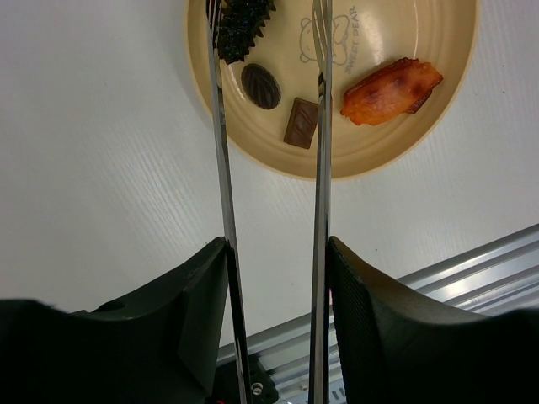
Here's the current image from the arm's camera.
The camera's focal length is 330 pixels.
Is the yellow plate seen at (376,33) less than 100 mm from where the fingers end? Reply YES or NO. NO
